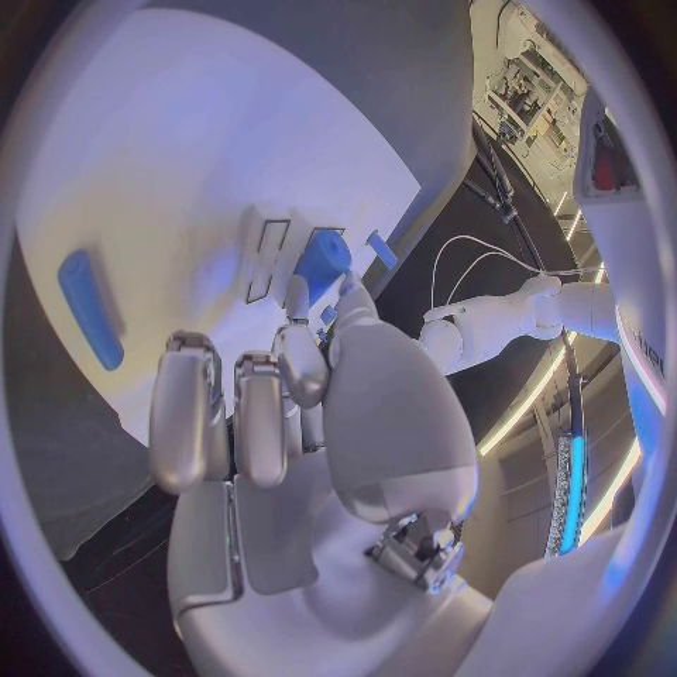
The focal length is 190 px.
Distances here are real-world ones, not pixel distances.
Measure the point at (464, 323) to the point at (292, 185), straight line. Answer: 35.1 cm
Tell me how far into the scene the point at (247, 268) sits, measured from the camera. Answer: 10.9 cm
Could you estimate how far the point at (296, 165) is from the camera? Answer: 9.1 cm
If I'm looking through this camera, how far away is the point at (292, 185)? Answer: 9.9 cm
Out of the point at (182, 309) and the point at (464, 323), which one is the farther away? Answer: the point at (464, 323)
